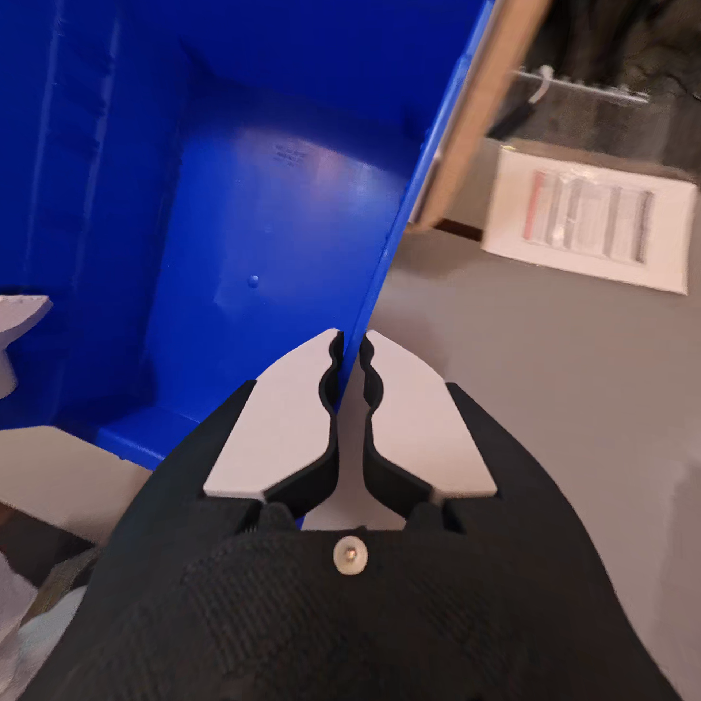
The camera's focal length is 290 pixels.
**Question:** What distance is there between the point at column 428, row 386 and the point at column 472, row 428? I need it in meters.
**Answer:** 0.019 m

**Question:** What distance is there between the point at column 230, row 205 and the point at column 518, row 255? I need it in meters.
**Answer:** 0.401 m

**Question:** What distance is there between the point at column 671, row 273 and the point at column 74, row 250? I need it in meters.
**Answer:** 0.678 m

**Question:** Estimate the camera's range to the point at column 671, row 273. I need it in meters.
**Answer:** 0.420 m

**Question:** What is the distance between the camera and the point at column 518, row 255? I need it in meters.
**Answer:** 0.434 m

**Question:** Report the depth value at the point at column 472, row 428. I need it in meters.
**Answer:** 0.079 m

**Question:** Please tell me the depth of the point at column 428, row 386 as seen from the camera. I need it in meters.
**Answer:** 0.093 m

